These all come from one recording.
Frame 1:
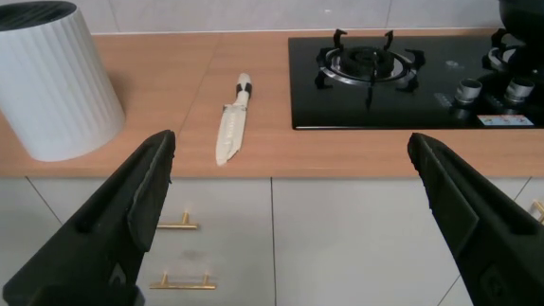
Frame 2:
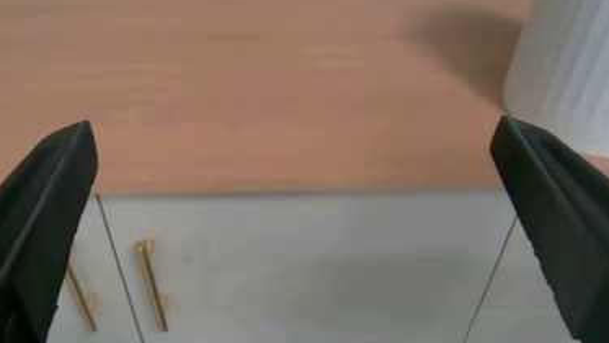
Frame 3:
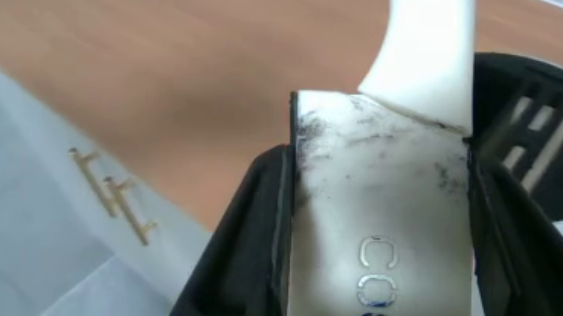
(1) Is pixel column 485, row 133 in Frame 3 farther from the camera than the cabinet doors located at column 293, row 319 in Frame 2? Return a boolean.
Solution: False
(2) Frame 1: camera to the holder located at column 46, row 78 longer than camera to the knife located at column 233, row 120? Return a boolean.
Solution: False
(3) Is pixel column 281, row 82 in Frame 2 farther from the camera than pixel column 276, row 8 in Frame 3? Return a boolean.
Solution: False
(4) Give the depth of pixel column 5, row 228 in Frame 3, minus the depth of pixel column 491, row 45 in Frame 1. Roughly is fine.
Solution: 39 cm
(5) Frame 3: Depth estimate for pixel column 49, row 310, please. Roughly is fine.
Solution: 147 cm
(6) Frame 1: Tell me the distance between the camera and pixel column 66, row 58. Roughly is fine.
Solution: 42 cm
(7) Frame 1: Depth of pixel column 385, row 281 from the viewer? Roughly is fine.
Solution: 74 cm
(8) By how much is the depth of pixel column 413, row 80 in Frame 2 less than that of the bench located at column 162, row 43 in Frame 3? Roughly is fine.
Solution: 23 cm
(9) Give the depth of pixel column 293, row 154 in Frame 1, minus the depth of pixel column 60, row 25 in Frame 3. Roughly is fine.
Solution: -42 cm
